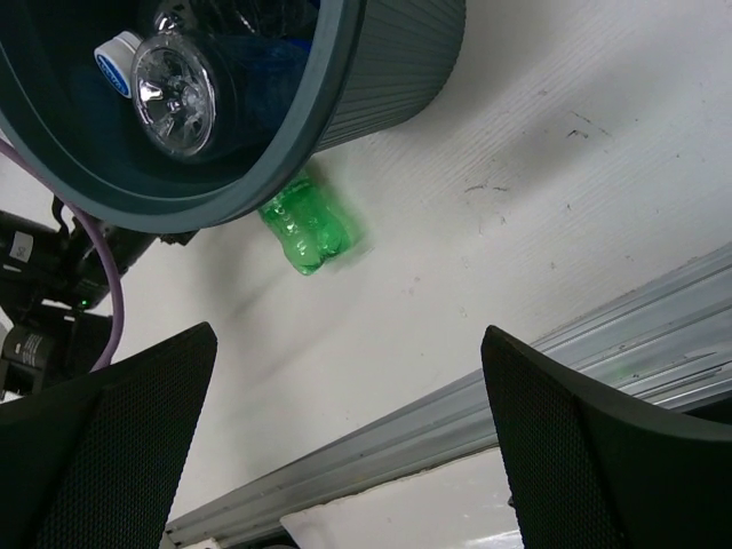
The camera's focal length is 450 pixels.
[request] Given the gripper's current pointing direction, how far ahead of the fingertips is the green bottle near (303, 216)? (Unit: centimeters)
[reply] Around 23.4 cm
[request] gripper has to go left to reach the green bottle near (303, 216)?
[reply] Yes
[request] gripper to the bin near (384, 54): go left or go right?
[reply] Right
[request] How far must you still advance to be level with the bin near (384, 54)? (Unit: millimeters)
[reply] Around 135 mm
